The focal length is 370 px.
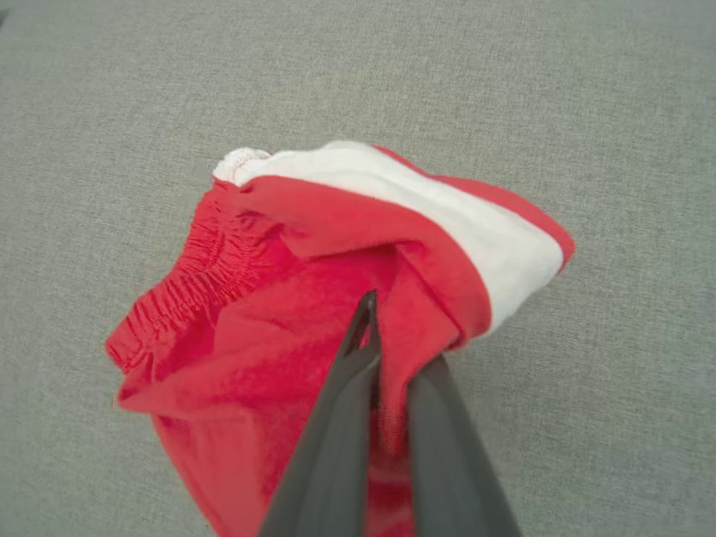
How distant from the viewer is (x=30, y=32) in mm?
287

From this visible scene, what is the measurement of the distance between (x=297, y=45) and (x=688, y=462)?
298 millimetres

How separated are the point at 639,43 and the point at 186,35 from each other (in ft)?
0.906

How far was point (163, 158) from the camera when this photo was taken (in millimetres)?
228

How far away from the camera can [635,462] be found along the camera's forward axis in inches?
6.10

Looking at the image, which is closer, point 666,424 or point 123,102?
point 666,424

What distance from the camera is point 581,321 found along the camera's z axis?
0.167 meters

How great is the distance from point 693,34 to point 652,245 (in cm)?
12.6

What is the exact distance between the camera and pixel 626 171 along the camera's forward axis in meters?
0.174

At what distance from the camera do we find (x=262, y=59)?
9.04 inches

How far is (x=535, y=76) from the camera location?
0.193 metres

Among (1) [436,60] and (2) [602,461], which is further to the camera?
(1) [436,60]

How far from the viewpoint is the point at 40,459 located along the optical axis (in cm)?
21.9

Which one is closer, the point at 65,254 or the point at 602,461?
the point at 602,461

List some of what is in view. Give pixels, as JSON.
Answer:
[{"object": "shorts", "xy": [271, 297]}]

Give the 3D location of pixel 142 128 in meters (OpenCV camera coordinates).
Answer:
(-0.136, -0.088, 0.236)

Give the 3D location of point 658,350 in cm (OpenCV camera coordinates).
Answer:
(13.7, 3.8, 15.9)

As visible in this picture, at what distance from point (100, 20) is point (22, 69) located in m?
0.071
